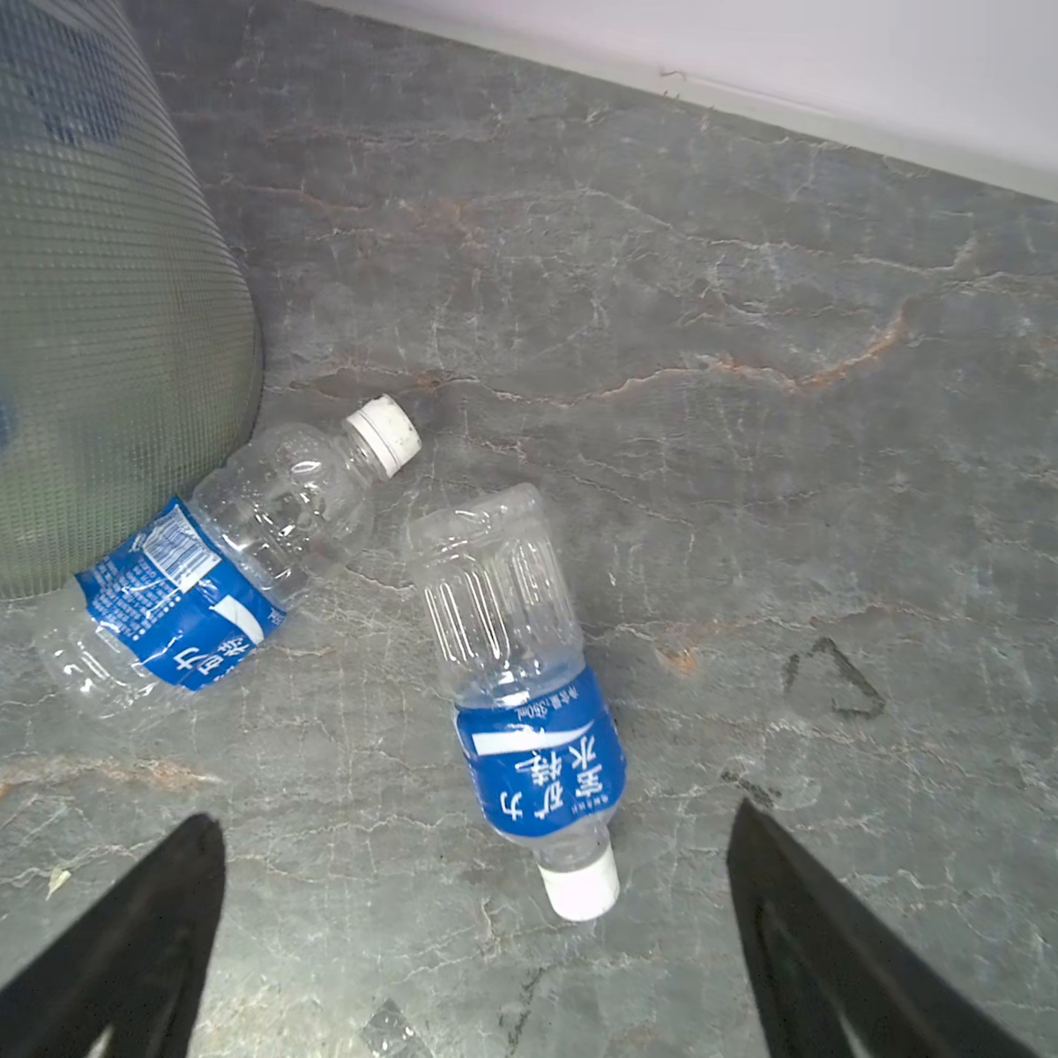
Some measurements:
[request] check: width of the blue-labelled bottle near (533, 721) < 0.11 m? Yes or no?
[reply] yes
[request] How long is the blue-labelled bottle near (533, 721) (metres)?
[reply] Roughly 0.162 m.
